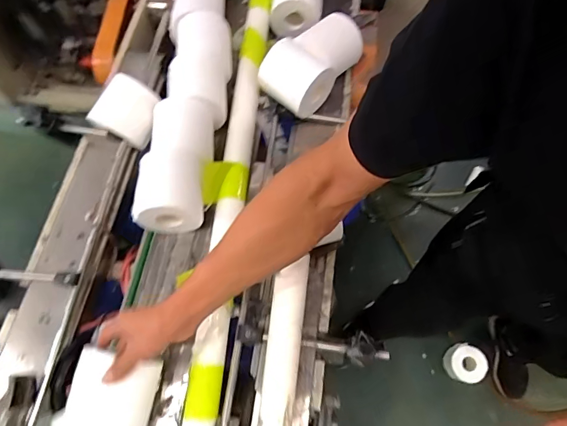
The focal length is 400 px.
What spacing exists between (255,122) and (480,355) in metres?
1.02

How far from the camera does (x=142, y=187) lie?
2.032ft

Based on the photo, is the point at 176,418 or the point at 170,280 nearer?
the point at 176,418

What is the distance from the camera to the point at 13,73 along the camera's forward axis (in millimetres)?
1493

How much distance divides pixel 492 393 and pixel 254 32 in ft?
4.28

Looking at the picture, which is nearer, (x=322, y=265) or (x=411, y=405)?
(x=322, y=265)

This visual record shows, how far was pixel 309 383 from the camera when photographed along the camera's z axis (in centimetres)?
59.0

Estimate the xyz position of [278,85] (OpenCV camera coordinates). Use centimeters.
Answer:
(-1.0, -22.6, 70.7)

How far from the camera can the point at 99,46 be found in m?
0.85

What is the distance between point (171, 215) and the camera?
62.4cm

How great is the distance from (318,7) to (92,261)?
66.3cm

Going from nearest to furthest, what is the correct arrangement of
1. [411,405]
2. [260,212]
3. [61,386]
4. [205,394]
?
[260,212]
[205,394]
[61,386]
[411,405]

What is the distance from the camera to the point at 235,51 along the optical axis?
0.82 m

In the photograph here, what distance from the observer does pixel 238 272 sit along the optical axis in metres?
0.46

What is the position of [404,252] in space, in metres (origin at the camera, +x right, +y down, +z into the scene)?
(0.434, 0.140, 1.431)

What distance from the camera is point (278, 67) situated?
69.8 centimetres

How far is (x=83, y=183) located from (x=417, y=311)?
0.70 meters

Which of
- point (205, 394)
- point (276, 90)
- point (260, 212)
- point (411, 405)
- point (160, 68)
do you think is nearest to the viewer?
point (260, 212)

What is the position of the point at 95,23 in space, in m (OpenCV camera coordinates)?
(-0.617, -0.623, 1.298)

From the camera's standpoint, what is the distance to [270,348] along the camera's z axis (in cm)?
55.5

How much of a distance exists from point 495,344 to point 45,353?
3.989 ft

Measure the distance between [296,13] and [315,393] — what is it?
0.71 m

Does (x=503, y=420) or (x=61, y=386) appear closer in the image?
(x=61, y=386)
